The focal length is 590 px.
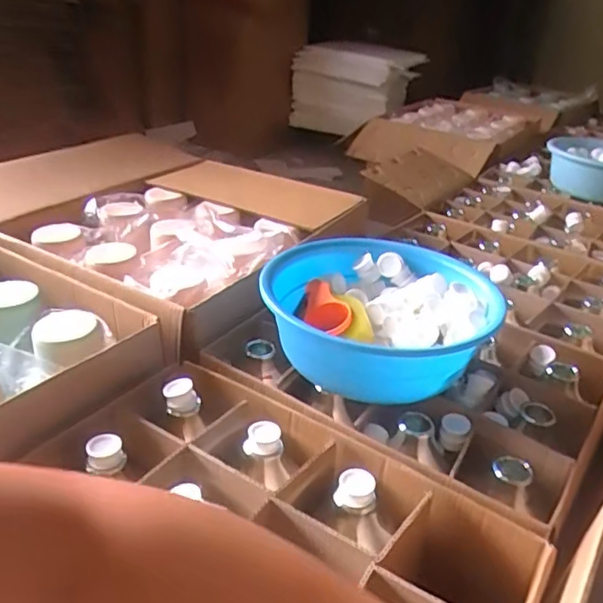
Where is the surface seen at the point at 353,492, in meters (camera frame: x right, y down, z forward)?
(0.061, 0.225, 0.696)

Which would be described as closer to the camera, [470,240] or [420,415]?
[420,415]

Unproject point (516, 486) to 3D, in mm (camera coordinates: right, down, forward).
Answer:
(272, 234, 747)

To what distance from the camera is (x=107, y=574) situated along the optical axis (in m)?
0.241

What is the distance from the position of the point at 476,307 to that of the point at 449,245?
20.45 inches

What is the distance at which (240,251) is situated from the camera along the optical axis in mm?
1078

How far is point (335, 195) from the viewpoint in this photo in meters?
1.496

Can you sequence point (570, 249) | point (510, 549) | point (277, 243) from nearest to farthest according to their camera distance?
point (510, 549), point (277, 243), point (570, 249)

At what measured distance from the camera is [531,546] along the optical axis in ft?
2.205

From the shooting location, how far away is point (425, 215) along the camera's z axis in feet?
4.825

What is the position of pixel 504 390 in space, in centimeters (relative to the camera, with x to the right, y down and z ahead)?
(32.1, 14.1, 93.5)

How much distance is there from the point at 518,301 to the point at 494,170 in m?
0.776

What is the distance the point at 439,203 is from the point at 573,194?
1.310 ft

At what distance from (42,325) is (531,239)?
3.570ft

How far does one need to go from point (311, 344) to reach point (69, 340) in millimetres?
371

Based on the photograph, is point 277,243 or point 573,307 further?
point 573,307

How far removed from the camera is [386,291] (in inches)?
39.48

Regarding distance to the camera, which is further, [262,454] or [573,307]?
[573,307]

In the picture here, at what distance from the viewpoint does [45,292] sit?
1.022 meters

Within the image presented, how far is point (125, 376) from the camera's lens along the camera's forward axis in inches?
36.02

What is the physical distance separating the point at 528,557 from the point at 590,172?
4.325 ft

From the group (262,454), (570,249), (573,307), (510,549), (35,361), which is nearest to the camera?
(510,549)

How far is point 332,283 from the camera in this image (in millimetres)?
969
